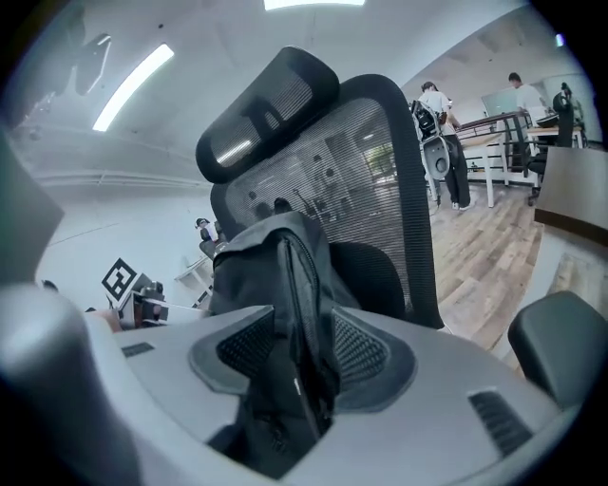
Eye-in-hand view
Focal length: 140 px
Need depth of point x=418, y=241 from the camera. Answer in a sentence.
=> Relative to the camera, point x=418, y=241 sits at a depth of 0.19 metres.
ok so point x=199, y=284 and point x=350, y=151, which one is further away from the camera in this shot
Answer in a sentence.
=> Between point x=199, y=284 and point x=350, y=151, the object deeper in the scene is point x=199, y=284.
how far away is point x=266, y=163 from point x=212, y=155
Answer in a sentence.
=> Point x=212, y=155 and point x=266, y=163 sit about 0.15 metres from each other.
